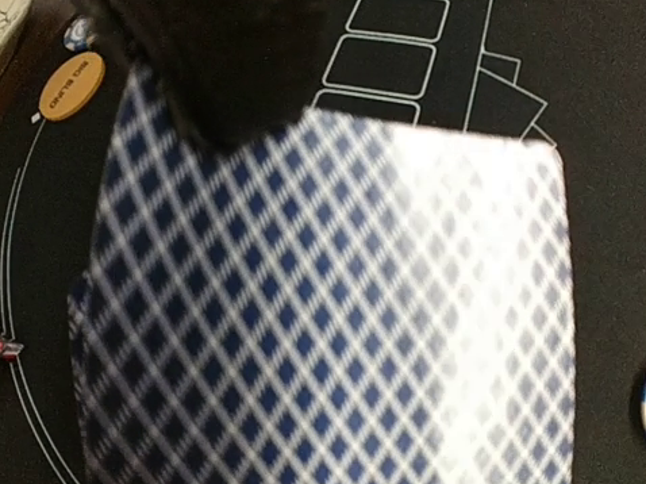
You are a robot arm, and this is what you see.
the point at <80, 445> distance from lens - 16.2 cm.
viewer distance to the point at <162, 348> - 4.6 cm.
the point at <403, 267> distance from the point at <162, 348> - 2.9 cm.
